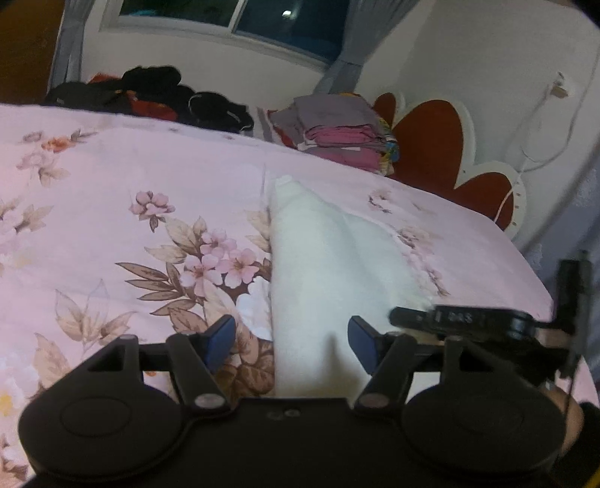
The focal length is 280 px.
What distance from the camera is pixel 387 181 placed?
628mm

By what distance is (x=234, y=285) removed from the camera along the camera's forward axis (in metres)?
0.253

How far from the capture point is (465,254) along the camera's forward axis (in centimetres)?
52.5

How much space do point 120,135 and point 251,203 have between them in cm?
25.2

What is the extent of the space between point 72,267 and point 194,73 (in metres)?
1.835

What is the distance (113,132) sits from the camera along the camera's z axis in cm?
35.0

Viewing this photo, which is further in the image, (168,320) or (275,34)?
(275,34)

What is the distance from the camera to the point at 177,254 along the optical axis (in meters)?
0.252

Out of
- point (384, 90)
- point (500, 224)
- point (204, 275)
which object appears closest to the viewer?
point (204, 275)

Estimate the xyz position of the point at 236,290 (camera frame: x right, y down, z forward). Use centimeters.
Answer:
(-5.1, 3.3, 25.1)

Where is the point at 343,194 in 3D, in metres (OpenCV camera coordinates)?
(0.090, -0.108, 0.487)

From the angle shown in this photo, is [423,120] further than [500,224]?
Yes

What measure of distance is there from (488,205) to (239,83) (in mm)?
1670

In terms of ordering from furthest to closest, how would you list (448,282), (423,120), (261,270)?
(423,120), (448,282), (261,270)

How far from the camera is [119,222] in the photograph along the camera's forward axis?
9.75 inches

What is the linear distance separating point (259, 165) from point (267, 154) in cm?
5.6

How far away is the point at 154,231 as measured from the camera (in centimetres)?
25.9

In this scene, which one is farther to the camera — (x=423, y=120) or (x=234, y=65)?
(x=234, y=65)

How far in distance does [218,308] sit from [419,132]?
1.605 metres

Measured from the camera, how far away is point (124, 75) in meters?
1.033

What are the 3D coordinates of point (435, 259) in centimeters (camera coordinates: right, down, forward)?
(25.5, 0.9, 45.4)

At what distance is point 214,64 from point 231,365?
6.296 ft

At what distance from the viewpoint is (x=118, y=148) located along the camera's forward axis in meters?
0.330
